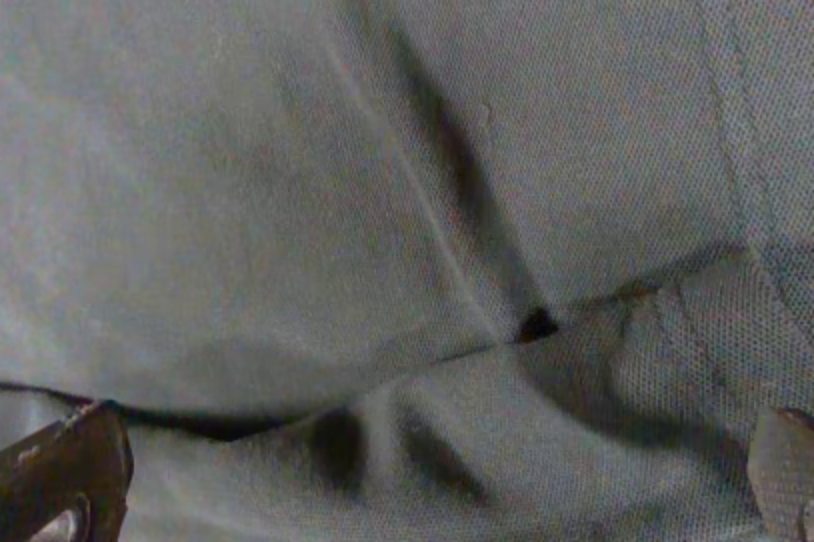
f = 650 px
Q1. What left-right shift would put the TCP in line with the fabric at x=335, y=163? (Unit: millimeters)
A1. Left by 30 mm.

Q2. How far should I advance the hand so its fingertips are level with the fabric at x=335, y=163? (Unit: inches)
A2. About 3.0 in.

